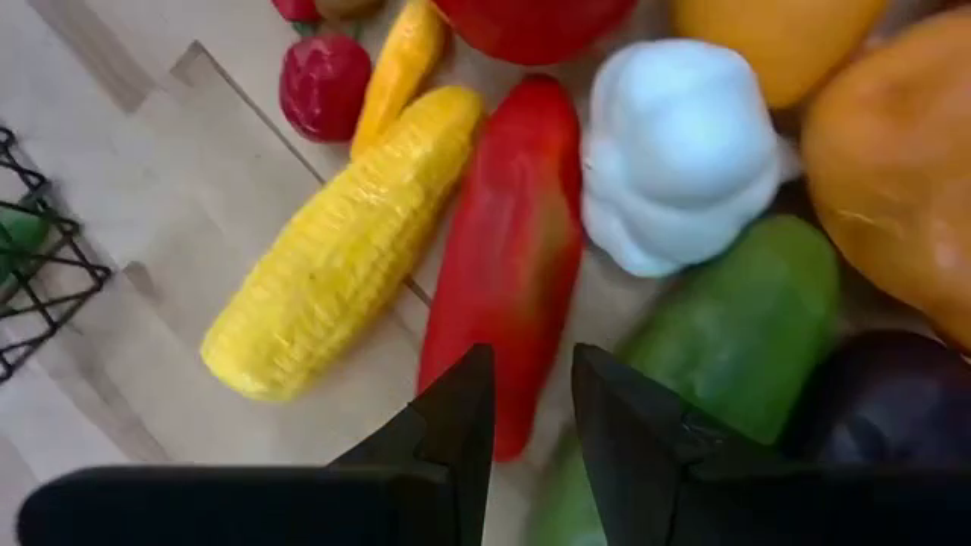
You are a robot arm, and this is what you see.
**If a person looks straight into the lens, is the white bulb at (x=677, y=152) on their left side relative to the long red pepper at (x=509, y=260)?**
yes

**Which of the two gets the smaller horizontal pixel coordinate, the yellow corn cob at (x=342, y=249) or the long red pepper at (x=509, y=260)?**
the yellow corn cob

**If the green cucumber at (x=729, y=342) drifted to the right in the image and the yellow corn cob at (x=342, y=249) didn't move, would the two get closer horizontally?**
no

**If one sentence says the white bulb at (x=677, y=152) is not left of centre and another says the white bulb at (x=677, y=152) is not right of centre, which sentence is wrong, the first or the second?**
the second

